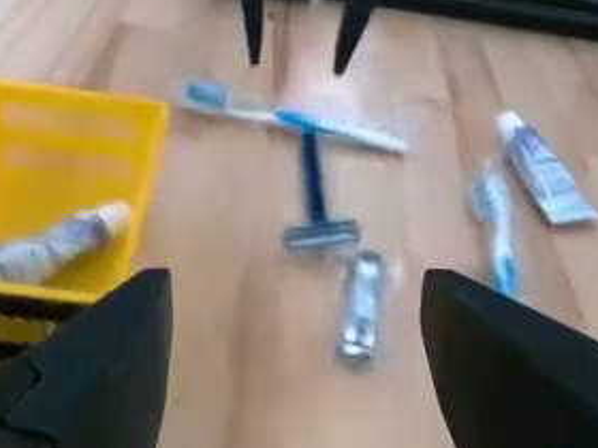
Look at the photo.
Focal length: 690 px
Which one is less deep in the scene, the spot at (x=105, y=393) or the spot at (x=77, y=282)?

Of the spot at (x=105, y=393) and the spot at (x=77, y=282), the shallower in depth is the spot at (x=105, y=393).

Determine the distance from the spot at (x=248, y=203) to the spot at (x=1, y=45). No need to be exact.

Taking depth into account, the spot at (x=248, y=203) and the spot at (x=1, y=45) are 0.25 metres apart.

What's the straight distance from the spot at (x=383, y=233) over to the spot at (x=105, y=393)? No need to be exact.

The 3D distance between the spot at (x=383, y=233) and the spot at (x=105, y=393) comes to 0.35 metres.

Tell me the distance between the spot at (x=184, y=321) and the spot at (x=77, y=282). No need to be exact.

A string stretched from the spot at (x=184, y=321) to the spot at (x=77, y=282) would measure 0.06 metres.

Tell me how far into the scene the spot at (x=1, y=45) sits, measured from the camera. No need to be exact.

The camera depth at the spot at (x=1, y=45) is 0.51 metres.

